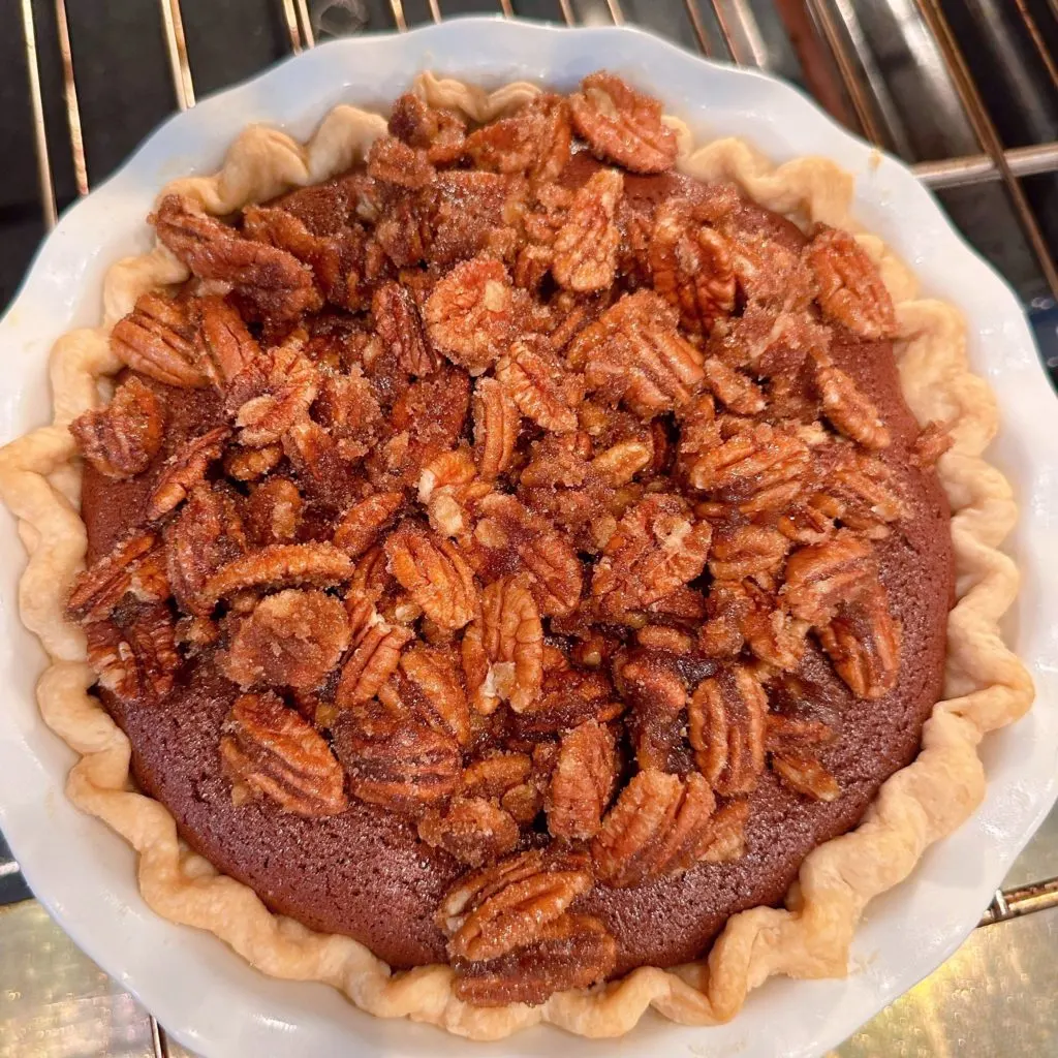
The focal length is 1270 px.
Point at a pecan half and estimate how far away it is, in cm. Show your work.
Pixel: (235, 258)
Opposite edges: (155, 212), (317, 307)
Size in the image = √((317 − 155)² + (307 − 212)²) = 188 px
Real size ≈ 4.5 cm
Depth = focal length × real size ÷ size in the image = 1270 × 4.5 ÷ 188 = 30.4 cm
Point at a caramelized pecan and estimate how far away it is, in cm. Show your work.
Pixel: (280, 757)
Opposite edges: (230, 712), (341, 811)
Size in the image = √((341 − 230)² + (811 − 712)²) = 149 px
Real size ≈ 3.3 cm
Depth = focal length × real size ÷ size in the image = 1270 × 3.3 ÷ 149 = 28.1 cm
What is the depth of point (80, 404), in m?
0.316
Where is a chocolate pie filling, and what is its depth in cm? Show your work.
Pixel: (386, 843)
Opposite edges: (126, 653), (952, 558)
Size in the image = √((952 − 126)² + (653 − 558)²) = 831 px
Real size ≈ 19.4 cm
Depth = focal length × real size ÷ size in the image = 1270 × 19.4 ÷ 831 = 29.6 cm
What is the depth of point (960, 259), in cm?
34.2
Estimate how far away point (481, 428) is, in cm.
29.0
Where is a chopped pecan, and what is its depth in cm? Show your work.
Pixel: (540, 965)
Opposite edges: (456, 995), (615, 941)
Size in the image = √((615 − 456)² + (995 − 941)²) = 168 px
Real size ≈ 3.6 cm
Depth = focal length × real size ÷ size in the image = 1270 × 3.6 ÷ 168 = 27.2 cm
